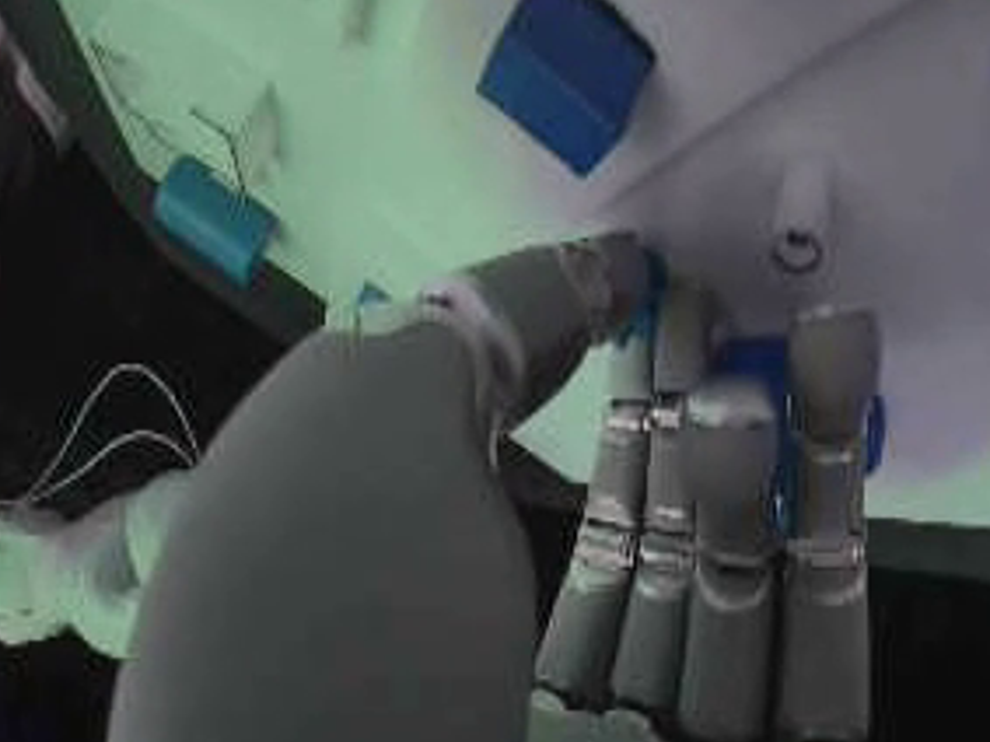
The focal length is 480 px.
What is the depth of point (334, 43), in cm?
9.7
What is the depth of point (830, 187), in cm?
7.4
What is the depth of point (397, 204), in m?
0.147
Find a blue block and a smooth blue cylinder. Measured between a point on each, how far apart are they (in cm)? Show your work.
Blue block: at (564, 64), depth ≈ 5.9 cm
Smooth blue cylinder: at (222, 222), depth ≈ 19.2 cm
Gap in the image plane ≈ 14.9 cm
Depth gap = 19.2 - 5.9 = 13.3 cm
Total distance = √(gap in the image plane² + depth gap²) = √(14.9² + 13.3²) = 20.0 cm
